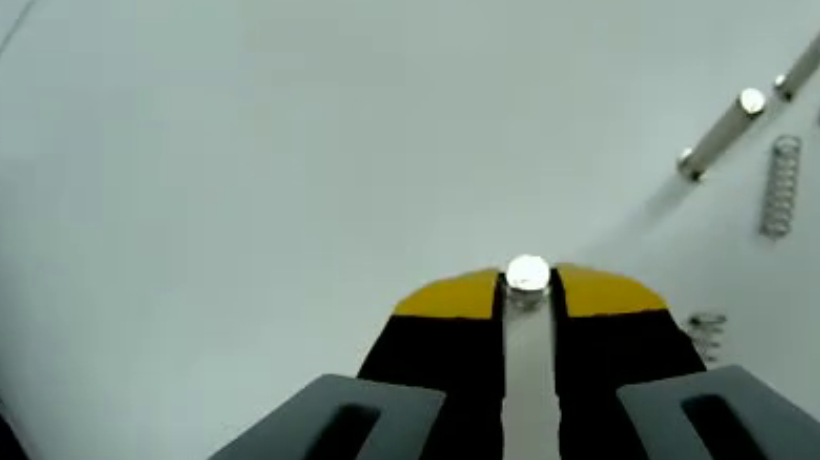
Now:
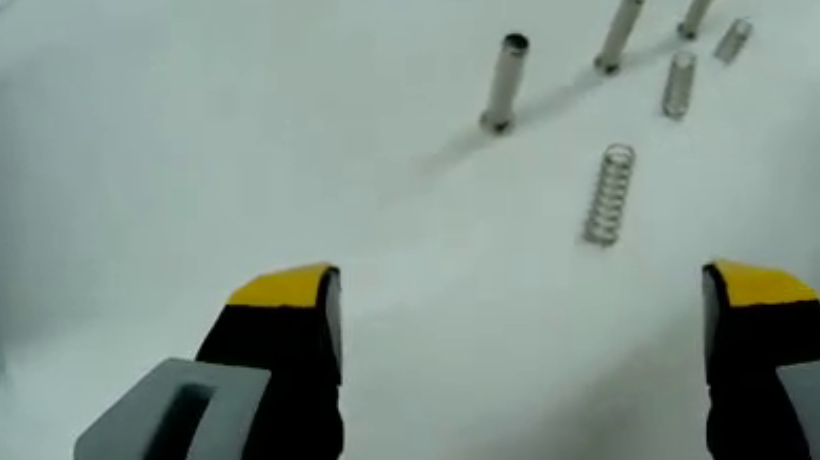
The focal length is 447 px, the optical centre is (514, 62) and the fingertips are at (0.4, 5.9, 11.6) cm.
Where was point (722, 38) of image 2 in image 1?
out of view
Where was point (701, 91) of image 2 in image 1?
[802, 184]
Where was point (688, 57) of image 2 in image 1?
[790, 141]
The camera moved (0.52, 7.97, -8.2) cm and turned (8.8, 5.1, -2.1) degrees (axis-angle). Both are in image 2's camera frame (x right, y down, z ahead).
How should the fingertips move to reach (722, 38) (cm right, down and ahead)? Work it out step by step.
Same point in image 1: out of view, so can't triangulate
Estimated depth ≈ 31.4 cm
Right of the camera ≈ 15.8 cm
Down from the camera ≈ -1.8 cm
Offset = (right, down, depth) - fingertips = (15.8, -1.8, 31.4) - (0.4, 5.9, 11.6) = (15.4, -7.7, 19.8) cm
If I closed now, would that point be between the fingertips? no
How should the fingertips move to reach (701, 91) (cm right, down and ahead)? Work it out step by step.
Same point in image 1: (802, 184)
Lens distortion: too large to triangulate
Estimated depth ≈ 27.6 cm
Right of the camera ≈ 12.3 cm
Down from the camera ≈ 1.9 cm
Offset = (right, down, depth) - fingertips = (12.3, 1.9, 27.6) - (0.4, 5.9, 11.6) = (11.9, -4.0, 16.0) cm
If I closed now, would that point be between the fingertips? no
